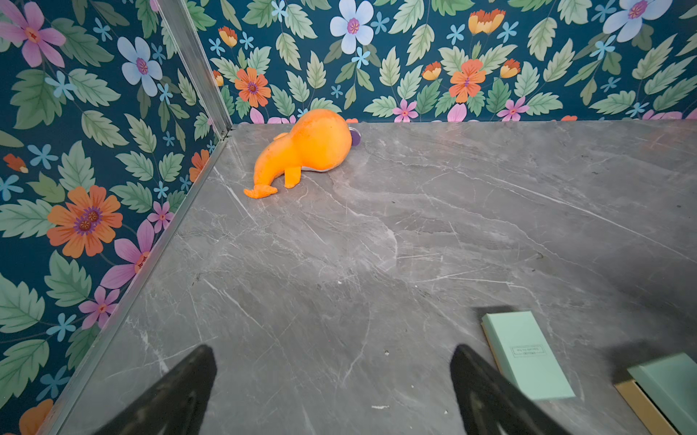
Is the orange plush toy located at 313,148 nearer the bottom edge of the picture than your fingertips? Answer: No.
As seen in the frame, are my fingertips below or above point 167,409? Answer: In the frame, the fingertips are above point 167,409.
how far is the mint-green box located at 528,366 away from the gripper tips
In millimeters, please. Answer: I estimate 269 millimeters.
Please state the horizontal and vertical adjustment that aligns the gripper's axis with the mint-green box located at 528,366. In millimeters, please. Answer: The gripper should go 198 millimeters right and 154 millimeters down.
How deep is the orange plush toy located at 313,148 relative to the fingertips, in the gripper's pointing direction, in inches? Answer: The orange plush toy located at 313,148: 15.2 inches.
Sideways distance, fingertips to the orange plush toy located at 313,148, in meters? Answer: About 0.042 meters left.
